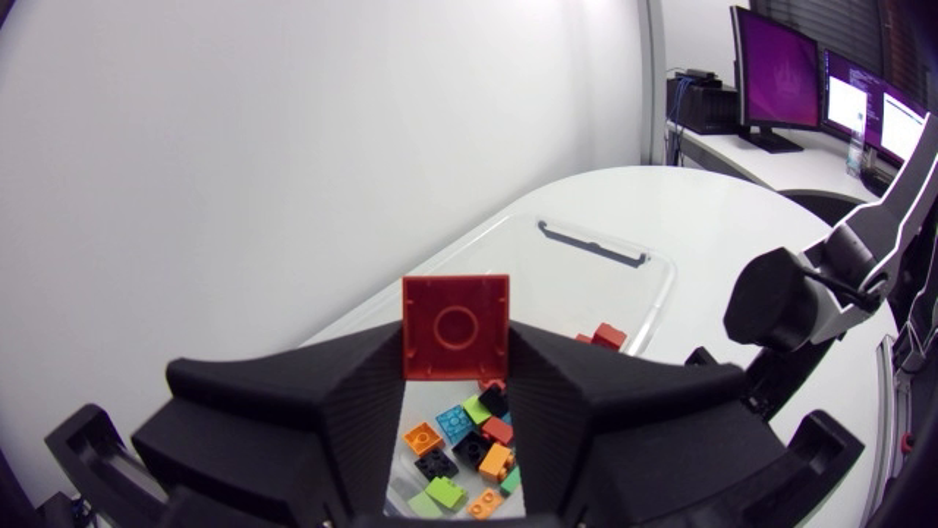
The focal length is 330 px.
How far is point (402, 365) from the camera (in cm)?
9.1
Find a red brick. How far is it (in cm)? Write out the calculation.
Location: (456, 326)
Endpoints: (402, 327), (507, 327)
Apparent size = 507 − 402 = 105 px
Actual size ≈ 3.1 cm
Depth = focal length × actual size / apparent size = 330 × 3.1 / 105 = 9.7 cm
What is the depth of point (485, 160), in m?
0.68
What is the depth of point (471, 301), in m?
0.10
